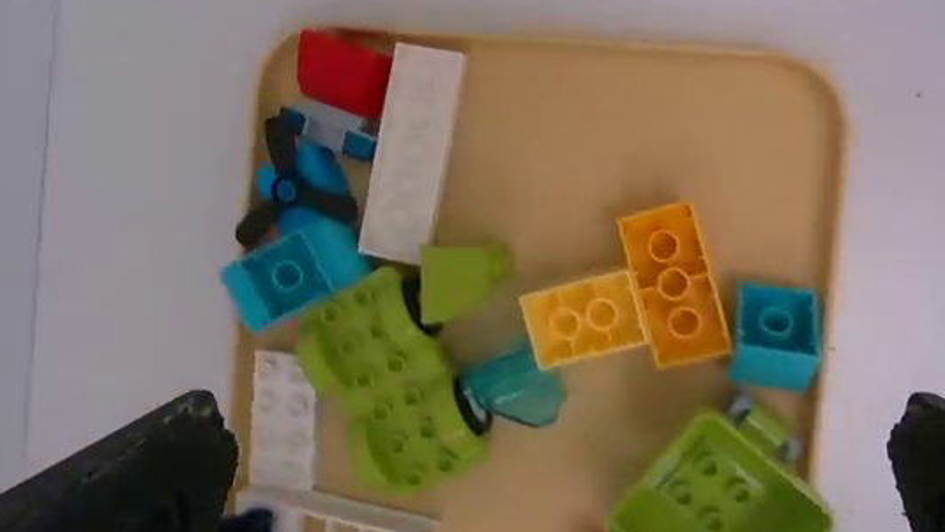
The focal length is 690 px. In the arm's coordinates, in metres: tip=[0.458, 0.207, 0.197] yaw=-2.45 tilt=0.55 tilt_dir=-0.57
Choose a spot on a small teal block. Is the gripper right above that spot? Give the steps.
Small teal block: pixel (778, 334)
Spot straight below the gripper: (645, 293)
Error right in the image: about 0.053 m
Error up in the image: about -0.017 m
Image right, in the arm's axes = (cos(yaw), sin(yaw)) = (cos(-2.45), sin(-2.45)) = (-0.770, -0.638)
Image up, in the arm's axes = (-sin(yaw), cos(yaw)) = (0.638, -0.770)
Move = error right * image right + error up * image up = 0.053 * (-0.770, -0.638) + (-0.017) * (0.638, -0.770) = (-0.052, -0.021) m
New position = tip + move = (0.458, 0.207) + (-0.052, -0.021) = (0.406, 0.186) m
Length of the move = sqrt((-0.052)^2 + (-0.021)^2) = 0.056 m
Lined up (within 0.02 m)? 0.056 >= 0.02, so no
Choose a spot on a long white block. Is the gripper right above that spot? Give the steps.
Long white block: pixel (412, 156)
Spot straight below the gripper: (645, 293)
Error right in the image: about -0.104 m
Error up in the image: about 0.060 m
Image right, in the arm's axes = (cos(yaw), sin(yaw)) = (cos(-2.45), sin(-2.45)) = (-0.770, -0.638)
Image up, in the arm's axes = (-sin(yaw), cos(yaw)) = (0.638, -0.770)
Move = error right * image right + error up * image up = -0.104 * (-0.770, -0.638) + 0.060 * (0.638, -0.770) = (0.118, 0.020) m
New position = tip + move = (0.458, 0.207) + (0.118, 0.020) = (0.576, 0.227) m
Length of the move = sqrt(0.118^2 + 0.020^2) = 0.120 m
Lined up (within 0.02 m)? 0.120 >= 0.02, so no
